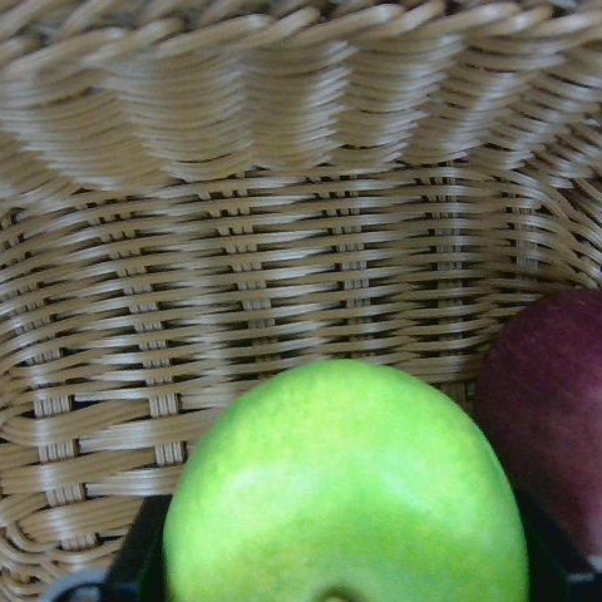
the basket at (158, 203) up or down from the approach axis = up
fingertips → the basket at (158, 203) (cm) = 10.2
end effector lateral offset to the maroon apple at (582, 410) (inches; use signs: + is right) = 2.4
